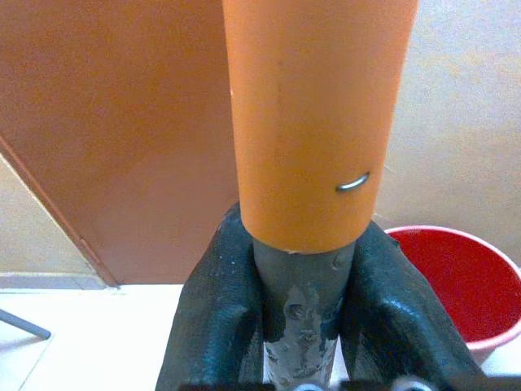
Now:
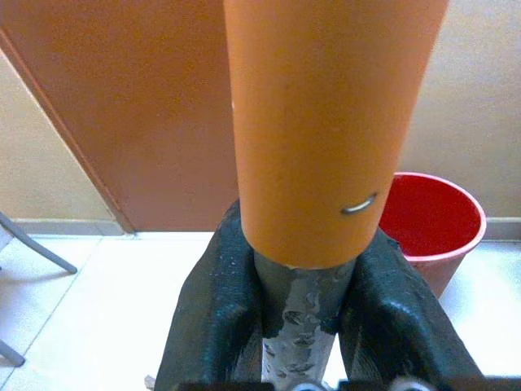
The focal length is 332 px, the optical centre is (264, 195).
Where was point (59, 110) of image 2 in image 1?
[23, 160]
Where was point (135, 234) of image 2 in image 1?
[118, 287]
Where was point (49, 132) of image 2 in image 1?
[13, 183]
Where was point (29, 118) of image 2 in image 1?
out of view
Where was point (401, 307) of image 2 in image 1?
on the gripper
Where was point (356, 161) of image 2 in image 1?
moved
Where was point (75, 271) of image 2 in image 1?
[48, 336]
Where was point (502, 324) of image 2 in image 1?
out of view
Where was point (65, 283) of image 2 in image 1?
[37, 349]
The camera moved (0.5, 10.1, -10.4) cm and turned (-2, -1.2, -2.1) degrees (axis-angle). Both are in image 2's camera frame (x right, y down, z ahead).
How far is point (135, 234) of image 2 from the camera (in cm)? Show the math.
In image 1: (118, 287)
Lens distortion: small
Without the rotation = (118, 287) rotated by (2, 1.2, 2.1) degrees = (124, 269)
Parallax in y = 269 - 234 = 35 px
Pixels from centre = 269 - 195 = 74 px
Depth = (focal length * move down - pixels from centre * move ahead) / parallax = (332 * 10.1 - 74 * (-10.4)) / 35 = (3353.2 - (-769.6)) / 35 = 4122.8 / 35 = 117.8 cm
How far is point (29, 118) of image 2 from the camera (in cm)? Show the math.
In image 1: out of view, so can't triangulate
Depth by eye ≈ 93.3 cm
